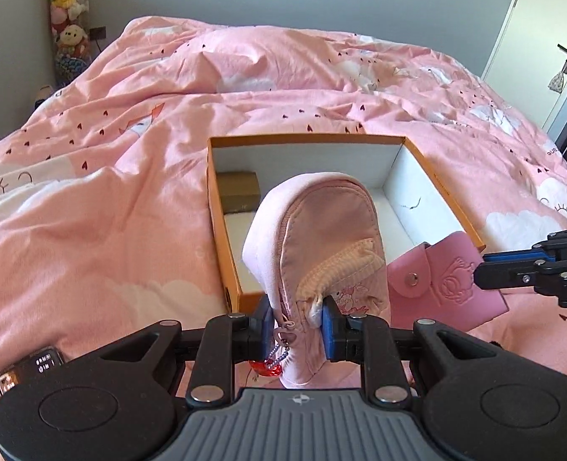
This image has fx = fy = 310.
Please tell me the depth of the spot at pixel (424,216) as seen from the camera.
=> ~427 millimetres
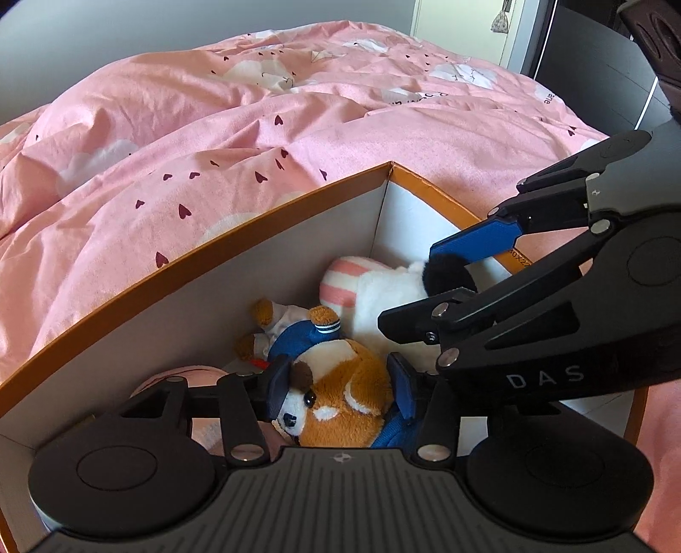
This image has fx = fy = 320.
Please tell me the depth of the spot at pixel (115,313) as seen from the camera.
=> ~112 millimetres
